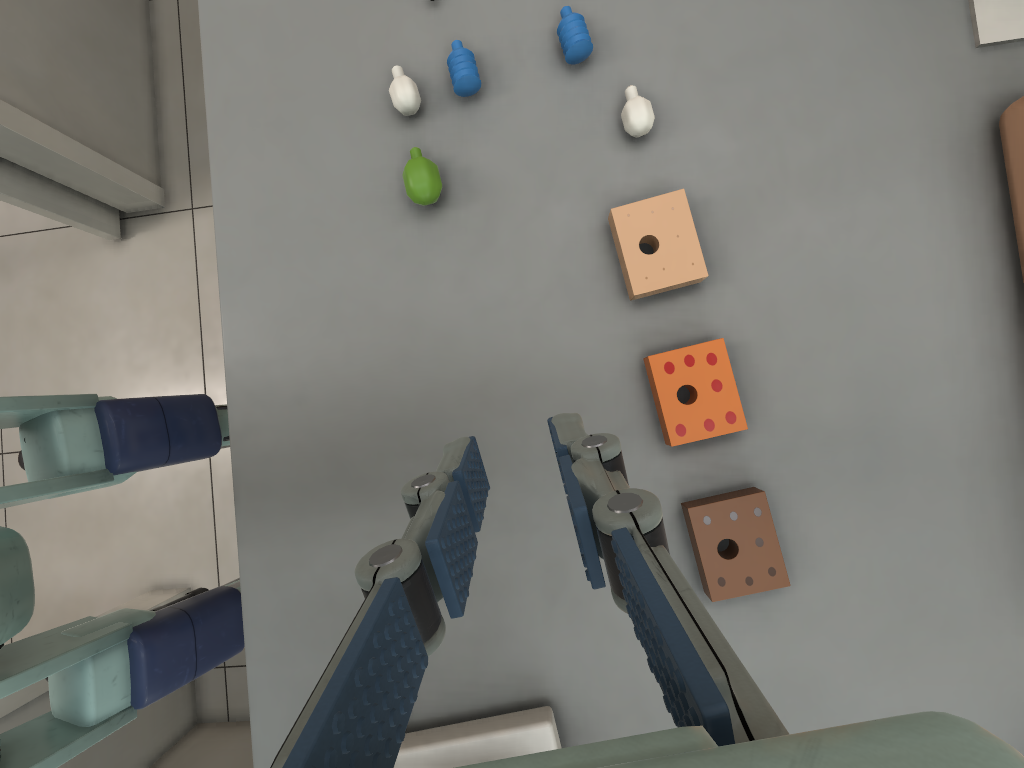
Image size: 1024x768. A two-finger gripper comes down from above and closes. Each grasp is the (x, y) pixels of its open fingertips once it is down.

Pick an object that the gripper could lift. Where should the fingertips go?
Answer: [[379, 99], [437, 95]]

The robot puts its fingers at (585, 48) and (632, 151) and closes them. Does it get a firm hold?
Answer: No

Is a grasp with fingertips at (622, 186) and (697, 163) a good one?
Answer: No

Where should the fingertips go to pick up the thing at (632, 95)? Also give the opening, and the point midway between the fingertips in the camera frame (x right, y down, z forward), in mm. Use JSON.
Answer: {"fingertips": [[603, 126], [665, 106]], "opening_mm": 39, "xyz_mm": [75, -165, 281]}

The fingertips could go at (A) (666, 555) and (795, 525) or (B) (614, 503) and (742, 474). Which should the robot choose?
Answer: A

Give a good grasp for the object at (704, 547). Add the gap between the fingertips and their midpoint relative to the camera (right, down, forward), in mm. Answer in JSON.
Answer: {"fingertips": [[673, 552], [788, 527]], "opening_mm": 67, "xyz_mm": [128, 92, 267]}

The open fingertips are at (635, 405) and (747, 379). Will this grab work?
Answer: Yes

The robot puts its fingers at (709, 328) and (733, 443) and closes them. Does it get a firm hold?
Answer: Yes

